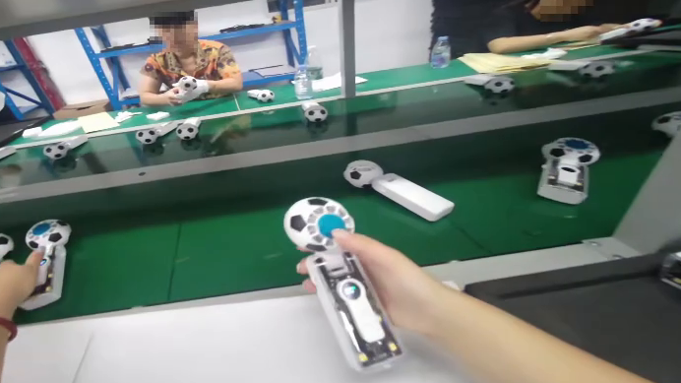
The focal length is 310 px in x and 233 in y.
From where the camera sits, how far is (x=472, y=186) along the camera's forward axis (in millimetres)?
661

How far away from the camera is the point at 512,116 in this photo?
885 millimetres

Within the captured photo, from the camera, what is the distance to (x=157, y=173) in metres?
0.66

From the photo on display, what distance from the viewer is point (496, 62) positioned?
1421 millimetres

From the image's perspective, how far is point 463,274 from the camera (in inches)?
18.12

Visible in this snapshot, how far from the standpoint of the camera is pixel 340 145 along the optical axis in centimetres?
77.5

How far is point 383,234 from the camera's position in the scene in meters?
0.54

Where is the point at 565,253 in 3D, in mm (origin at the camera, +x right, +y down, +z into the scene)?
(248, 84, 509)

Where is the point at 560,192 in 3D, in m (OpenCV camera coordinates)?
(0.299, -0.011, 0.589)

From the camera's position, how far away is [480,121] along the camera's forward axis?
0.86 meters

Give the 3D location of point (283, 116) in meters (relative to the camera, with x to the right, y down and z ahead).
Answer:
(-0.243, -0.448, 1.387)

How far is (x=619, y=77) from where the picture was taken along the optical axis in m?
1.24
